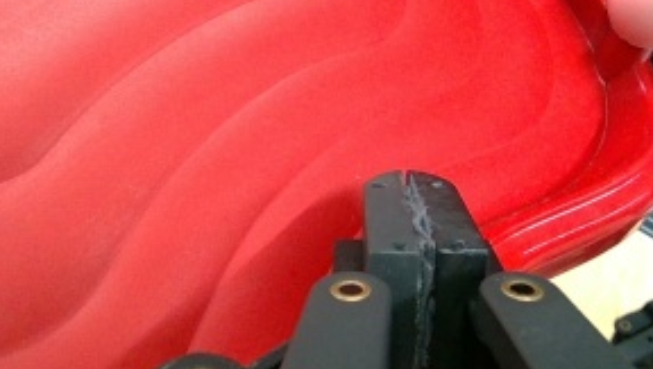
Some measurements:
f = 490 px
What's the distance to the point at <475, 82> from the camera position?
15.1 cm

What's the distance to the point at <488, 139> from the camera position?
14.5 cm

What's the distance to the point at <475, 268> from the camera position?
7.8 cm

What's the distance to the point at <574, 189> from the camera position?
13.5 cm

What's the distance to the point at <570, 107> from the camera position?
15.7 cm

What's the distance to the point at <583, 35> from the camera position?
17.0 cm

